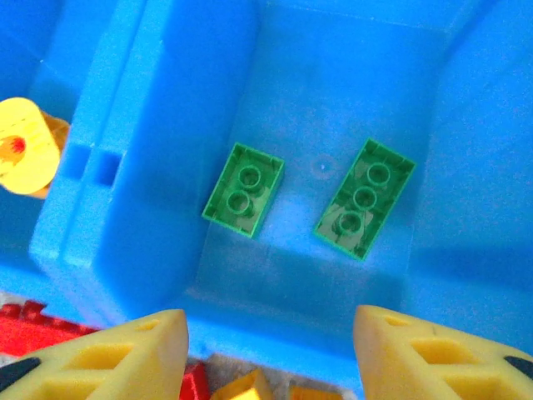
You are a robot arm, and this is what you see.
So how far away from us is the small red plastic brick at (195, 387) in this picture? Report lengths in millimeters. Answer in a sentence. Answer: From the viewpoint of this photo, the small red plastic brick at (195, 387) is 170 millimeters away.
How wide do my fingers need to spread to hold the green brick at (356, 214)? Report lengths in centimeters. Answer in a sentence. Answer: The span of the green brick at (356, 214) from edge to edge is 3 centimeters.
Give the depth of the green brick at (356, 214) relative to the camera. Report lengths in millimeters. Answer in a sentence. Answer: From the lens, the green brick at (356, 214) is about 179 millimeters away.
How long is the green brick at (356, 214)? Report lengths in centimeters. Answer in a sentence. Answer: At its longest, the green brick at (356, 214) measures roughly 6 centimeters.
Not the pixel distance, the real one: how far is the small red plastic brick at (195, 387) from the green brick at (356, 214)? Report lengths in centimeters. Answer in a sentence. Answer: The small red plastic brick at (195, 387) and the green brick at (356, 214) are 13 centimeters apart.
